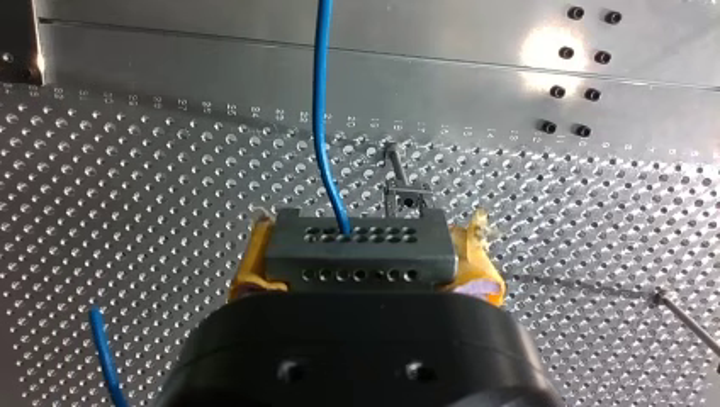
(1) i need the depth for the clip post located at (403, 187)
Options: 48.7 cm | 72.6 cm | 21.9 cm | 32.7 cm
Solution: 32.7 cm
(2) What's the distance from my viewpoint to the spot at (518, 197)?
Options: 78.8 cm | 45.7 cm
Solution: 45.7 cm
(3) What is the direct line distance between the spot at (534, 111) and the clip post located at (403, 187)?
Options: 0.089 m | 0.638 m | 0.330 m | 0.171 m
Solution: 0.171 m
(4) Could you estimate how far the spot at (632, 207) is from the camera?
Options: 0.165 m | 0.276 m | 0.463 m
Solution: 0.463 m
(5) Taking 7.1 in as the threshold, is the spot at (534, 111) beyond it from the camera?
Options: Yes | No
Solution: Yes
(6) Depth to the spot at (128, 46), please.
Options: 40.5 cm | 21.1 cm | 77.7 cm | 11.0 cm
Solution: 40.5 cm
